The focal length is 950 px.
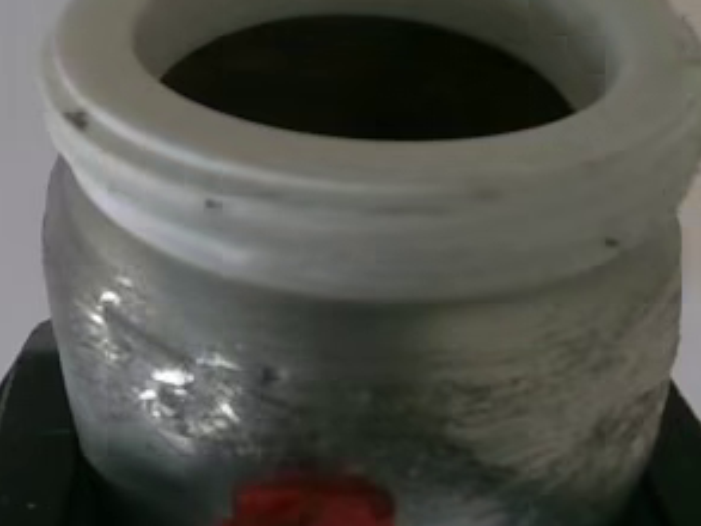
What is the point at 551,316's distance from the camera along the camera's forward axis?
5.7cm

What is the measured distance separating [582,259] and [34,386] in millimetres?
42

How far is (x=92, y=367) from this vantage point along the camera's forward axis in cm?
6.1

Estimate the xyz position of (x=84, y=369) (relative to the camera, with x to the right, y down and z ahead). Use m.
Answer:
(-0.018, 0.007, 0.062)

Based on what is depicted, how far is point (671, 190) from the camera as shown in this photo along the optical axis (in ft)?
0.19

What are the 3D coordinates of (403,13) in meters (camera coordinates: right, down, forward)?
(0.004, -0.018, 0.069)

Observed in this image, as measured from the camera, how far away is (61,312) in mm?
63

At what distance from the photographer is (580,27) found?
0.211 feet

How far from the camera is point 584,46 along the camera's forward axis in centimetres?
6.4

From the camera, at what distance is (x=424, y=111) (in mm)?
72

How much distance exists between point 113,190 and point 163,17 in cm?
1.4

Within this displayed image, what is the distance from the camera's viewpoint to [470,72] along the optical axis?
0.07m

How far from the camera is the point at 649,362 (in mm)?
64

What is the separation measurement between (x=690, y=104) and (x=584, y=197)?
1.0 centimetres

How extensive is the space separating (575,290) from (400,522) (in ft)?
0.06

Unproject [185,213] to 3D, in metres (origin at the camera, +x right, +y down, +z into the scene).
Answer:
(-0.009, -0.003, 0.053)
